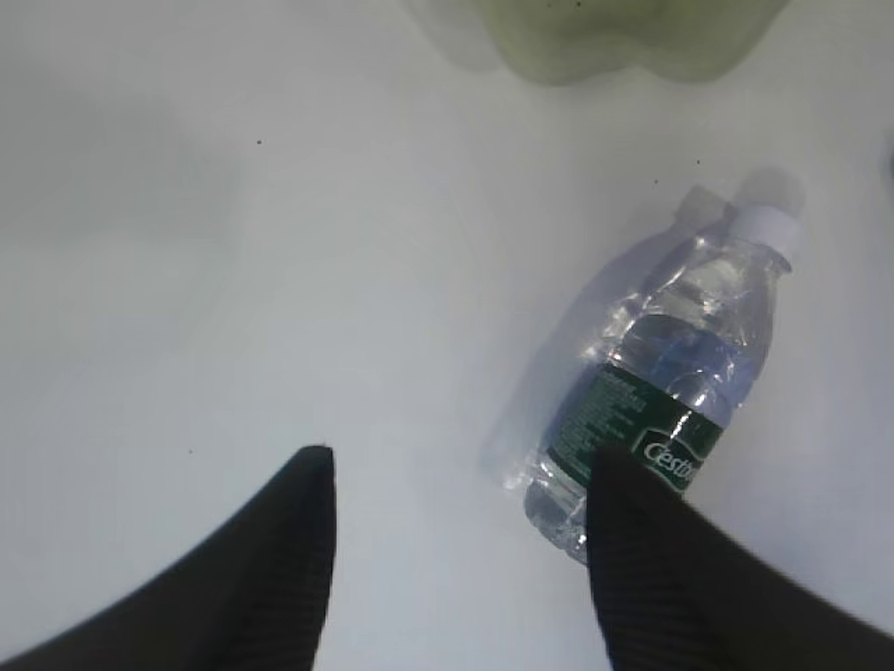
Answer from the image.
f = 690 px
(1) How much does the wrist need to advance for the fingertips to be even with the bottle seen at (678, 357)? Round it.
Solution: 17cm
(2) left/right distance from the fingertips to the bottle seen at (678, 357)
Round it.
Solution: 10cm to the right
